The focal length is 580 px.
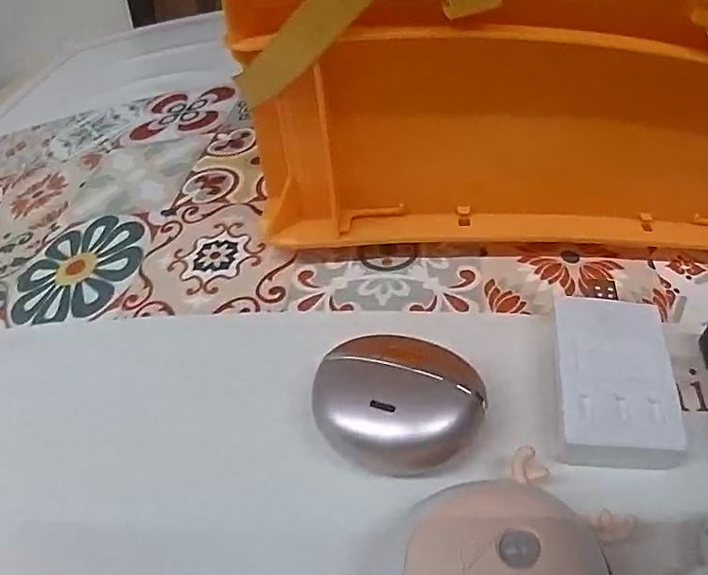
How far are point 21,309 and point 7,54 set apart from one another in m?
1.779

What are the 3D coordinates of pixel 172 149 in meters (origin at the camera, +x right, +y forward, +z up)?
(-0.135, 0.413, 0.107)

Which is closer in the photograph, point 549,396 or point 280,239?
point 549,396

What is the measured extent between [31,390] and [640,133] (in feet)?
1.023

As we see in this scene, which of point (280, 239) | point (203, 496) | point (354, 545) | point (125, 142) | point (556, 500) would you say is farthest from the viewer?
point (125, 142)

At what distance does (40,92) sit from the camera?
2.028 ft

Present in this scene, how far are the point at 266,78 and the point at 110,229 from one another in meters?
0.168

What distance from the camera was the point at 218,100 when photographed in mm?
471

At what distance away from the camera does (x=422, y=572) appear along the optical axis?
0.473ft

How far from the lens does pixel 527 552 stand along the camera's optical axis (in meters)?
0.142

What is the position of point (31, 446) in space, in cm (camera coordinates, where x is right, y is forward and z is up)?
(-14.9, 22.9, -6.2)

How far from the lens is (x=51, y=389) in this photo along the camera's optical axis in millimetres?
253

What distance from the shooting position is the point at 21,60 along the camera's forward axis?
1.581m

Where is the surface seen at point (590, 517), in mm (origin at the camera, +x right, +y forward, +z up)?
(82, 178, -78)

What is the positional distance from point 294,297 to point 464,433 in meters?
0.117

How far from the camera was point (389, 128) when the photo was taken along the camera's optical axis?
9.94 inches

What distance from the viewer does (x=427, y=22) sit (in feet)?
0.688

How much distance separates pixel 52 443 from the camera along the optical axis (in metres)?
0.229

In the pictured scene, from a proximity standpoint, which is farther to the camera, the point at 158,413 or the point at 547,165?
the point at 547,165

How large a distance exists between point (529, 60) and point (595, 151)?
0.193 ft

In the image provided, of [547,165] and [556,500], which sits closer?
[556,500]

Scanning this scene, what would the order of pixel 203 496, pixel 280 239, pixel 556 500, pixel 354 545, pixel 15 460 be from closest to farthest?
pixel 556 500 < pixel 354 545 < pixel 203 496 < pixel 15 460 < pixel 280 239

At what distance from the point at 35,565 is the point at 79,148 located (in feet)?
1.193
